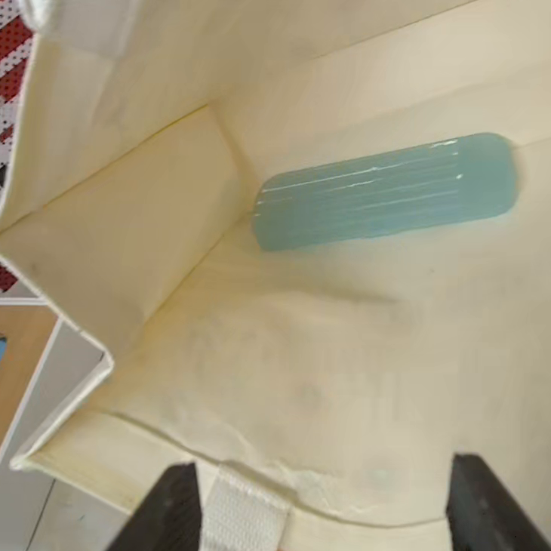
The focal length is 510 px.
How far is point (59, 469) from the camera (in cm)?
21.6
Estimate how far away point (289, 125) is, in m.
0.360
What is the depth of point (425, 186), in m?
0.330
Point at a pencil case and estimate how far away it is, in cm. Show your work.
Location: (384, 189)
Opposite edges: (377, 154), (391, 235)
Size in the image = sqrt((391 - 377)**2 + (235 - 154)**2) = 82 px
Actual size ~ 5.5 cm
Depth = focal length * actual size / size in the image = 510 * 5.5 / 82 = 34.2 cm
